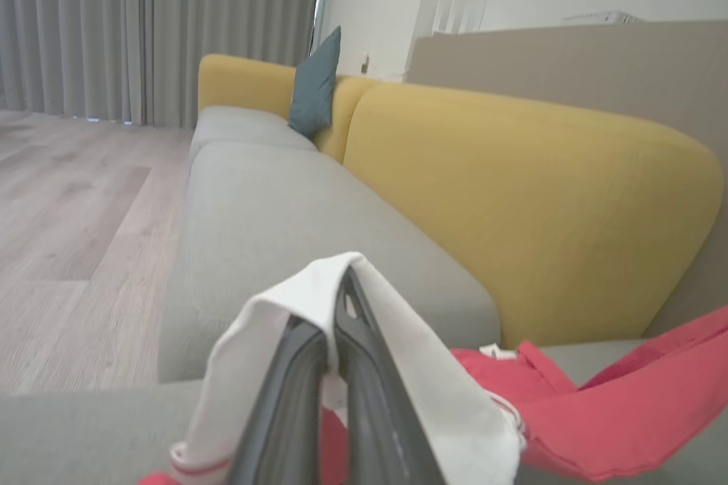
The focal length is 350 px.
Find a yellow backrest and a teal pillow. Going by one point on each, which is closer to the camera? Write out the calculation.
Yellow backrest: at (565, 195), depth: about 56.0 cm
Teal pillow: at (315, 75), depth: about 167.9 cm
Compare the depths: 56.0 < 167.9
Closer: yellow backrest
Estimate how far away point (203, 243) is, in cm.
60.8
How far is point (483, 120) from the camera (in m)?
0.763
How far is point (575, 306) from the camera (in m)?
0.573
